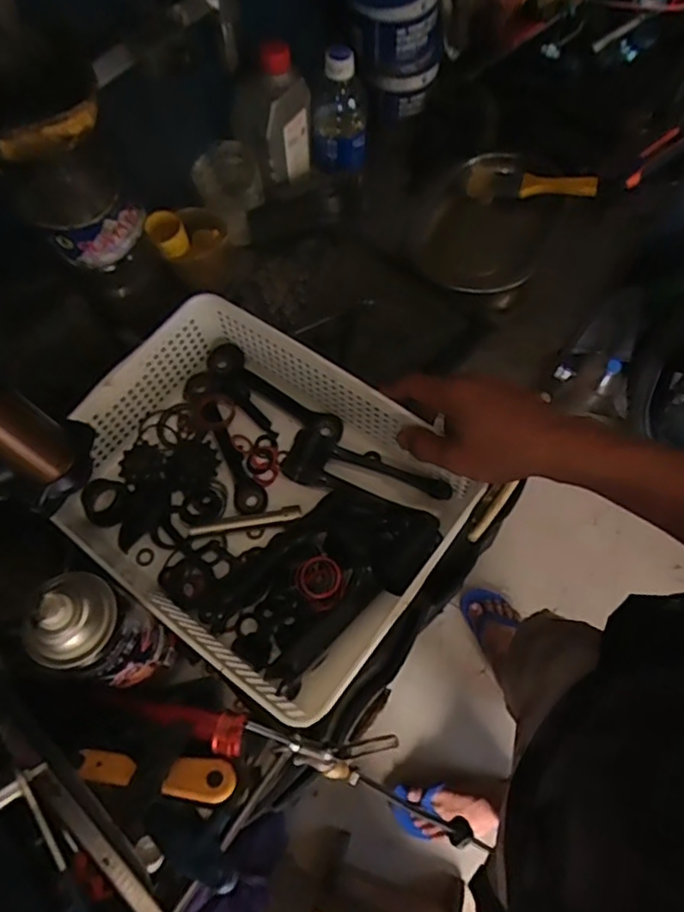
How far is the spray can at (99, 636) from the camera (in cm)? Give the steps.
Opposite edges: (43, 590), (172, 666)
Physical size ~ 11.0 cm
Size in the image = sqrt((172 - 43)**2 + (666 - 590)**2) = 150 px
Focal length ~ 620 px
Depth = focal length * physical size / size in the image = 620 * 11.0 / 150 = 45.5 cm
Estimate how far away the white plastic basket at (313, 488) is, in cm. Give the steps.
Opposite edges: (108, 372), (403, 613)
Physical size ~ 33.2 cm
Size in the image = sqrt((403 - 108)**2 + (613 - 372)**2) = 381 px
Depth = focal length * physical size / size in the image = 620 * 33.2 / 381 = 54.0 cm
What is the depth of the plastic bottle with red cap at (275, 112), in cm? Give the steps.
Opposite edges: (271, 40), (271, 183)
Physical size ~ 15.4 cm
Size in the image = 183 - 40 = 143 px
Depth = focal length * physical size / size in the image = 620 * 15.4 / 143 = 66.8 cm
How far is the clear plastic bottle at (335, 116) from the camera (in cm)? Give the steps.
Opposite edges: (339, 44), (339, 172)
Physical size ~ 14.3 cm
Size in the image = 172 - 44 = 128 px
Depth = focal length * physical size / size in the image = 620 * 14.3 / 128 = 69.3 cm
